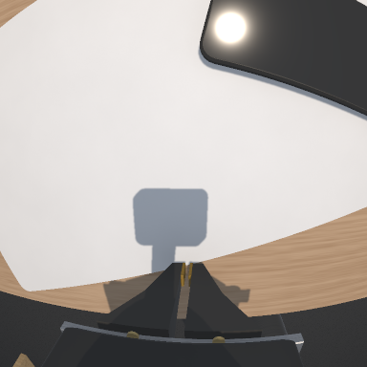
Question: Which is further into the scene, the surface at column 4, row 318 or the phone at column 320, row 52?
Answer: The surface at column 4, row 318 is further.

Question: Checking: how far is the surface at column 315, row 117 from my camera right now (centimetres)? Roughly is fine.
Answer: The depth is 12 centimetres.

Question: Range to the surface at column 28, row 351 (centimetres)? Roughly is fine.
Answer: Looks like 119 centimetres.

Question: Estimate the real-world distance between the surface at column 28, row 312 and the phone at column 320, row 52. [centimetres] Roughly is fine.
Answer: Roughly 155 centimetres.

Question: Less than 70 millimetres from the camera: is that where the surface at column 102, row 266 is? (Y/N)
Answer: N

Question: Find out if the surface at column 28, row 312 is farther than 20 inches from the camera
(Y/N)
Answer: Y

